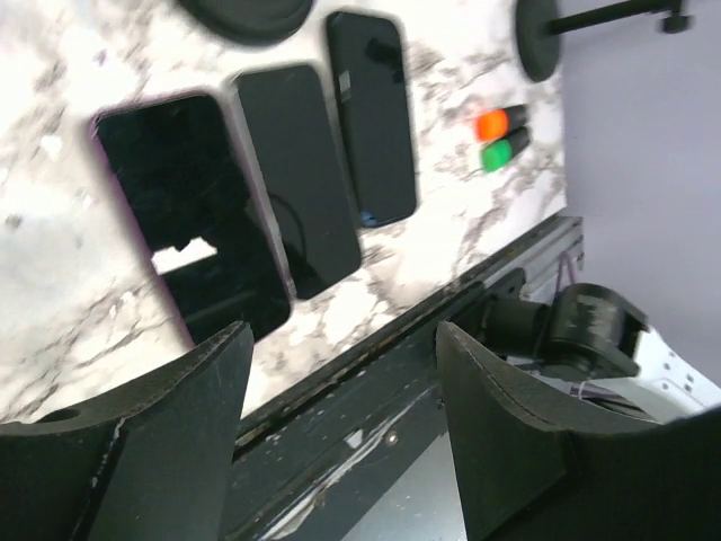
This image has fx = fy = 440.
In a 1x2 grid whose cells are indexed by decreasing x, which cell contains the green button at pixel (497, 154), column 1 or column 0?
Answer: column 0
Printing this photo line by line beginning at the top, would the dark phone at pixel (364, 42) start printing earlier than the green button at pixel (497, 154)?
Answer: yes
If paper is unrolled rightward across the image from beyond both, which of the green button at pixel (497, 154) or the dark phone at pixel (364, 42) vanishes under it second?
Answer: the green button
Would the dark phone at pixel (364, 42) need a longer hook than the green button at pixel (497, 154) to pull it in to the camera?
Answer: no
